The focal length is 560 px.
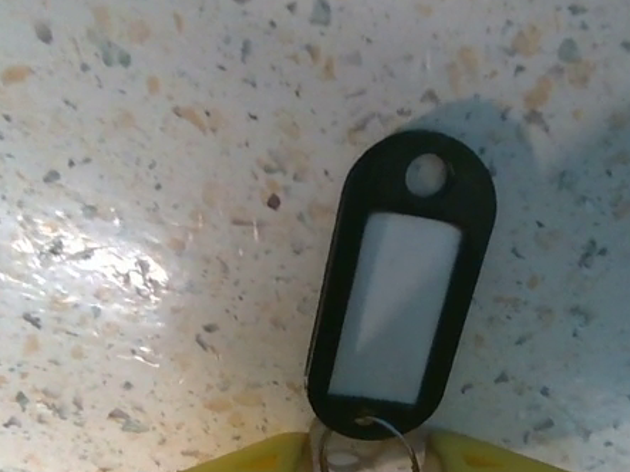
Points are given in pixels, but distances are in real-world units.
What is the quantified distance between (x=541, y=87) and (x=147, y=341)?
0.068 m

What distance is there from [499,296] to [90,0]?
69 millimetres

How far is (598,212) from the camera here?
0.079 metres

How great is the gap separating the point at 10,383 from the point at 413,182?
0.226 feet

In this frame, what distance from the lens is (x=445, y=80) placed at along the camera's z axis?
7.3 centimetres

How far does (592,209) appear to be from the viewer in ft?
0.257

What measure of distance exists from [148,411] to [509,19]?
0.079m

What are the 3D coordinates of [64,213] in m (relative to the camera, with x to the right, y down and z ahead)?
(-0.035, -0.003, 0.080)

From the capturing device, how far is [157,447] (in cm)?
9.2

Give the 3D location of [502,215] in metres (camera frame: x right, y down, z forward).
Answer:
(0.027, -0.003, 0.079)

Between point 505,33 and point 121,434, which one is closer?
point 505,33

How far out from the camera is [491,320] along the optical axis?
0.277 ft

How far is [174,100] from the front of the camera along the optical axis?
0.246 ft

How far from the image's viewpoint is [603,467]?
0.093m

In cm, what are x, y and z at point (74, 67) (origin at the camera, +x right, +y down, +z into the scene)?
(-3.0, -2.1, 7.4)

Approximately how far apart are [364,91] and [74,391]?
0.064 meters

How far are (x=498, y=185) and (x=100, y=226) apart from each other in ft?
0.185

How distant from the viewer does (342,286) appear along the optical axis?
8.0 centimetres

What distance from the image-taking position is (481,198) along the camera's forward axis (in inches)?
2.98
